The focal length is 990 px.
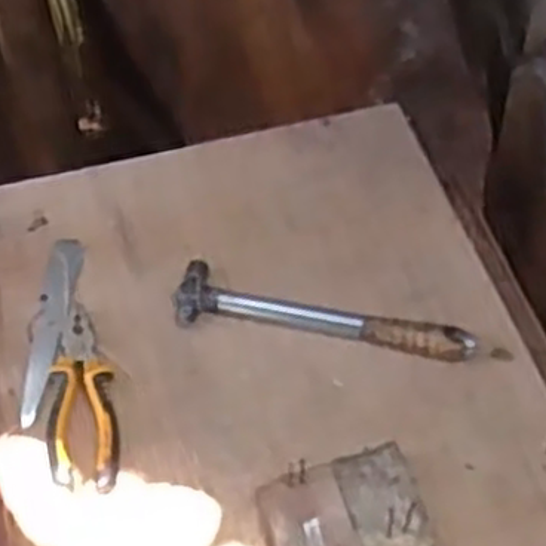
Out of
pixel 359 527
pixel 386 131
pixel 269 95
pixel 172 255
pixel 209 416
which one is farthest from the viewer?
pixel 269 95

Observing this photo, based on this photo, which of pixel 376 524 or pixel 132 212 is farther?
pixel 132 212

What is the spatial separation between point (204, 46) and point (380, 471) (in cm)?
55.1

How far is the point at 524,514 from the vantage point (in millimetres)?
706

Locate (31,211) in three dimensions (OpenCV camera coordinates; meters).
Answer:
(-0.212, -0.054, 0.857)

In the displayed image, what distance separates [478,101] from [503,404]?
0.377 meters

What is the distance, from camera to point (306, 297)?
80.8 centimetres

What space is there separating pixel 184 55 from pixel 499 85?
0.355 meters

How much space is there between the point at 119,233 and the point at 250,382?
0.184 m

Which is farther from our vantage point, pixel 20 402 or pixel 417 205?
pixel 417 205

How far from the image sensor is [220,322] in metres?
0.790

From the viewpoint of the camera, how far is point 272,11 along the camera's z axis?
1011mm

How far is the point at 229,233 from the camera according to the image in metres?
0.842

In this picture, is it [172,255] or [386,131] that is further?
[386,131]

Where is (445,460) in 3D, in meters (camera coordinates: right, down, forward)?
(0.127, 0.138, 0.735)

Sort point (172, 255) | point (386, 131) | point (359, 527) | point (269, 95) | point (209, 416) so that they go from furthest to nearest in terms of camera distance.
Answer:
point (269, 95), point (386, 131), point (172, 255), point (209, 416), point (359, 527)

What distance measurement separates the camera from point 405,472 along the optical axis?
2.259 ft

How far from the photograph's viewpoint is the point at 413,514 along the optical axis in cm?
66.4

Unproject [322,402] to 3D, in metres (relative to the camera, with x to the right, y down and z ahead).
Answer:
(0.038, 0.099, 0.755)

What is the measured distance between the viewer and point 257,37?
1037 millimetres

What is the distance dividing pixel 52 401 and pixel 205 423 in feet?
0.382

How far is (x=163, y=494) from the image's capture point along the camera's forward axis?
70.3cm

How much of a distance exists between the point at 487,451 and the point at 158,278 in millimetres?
295
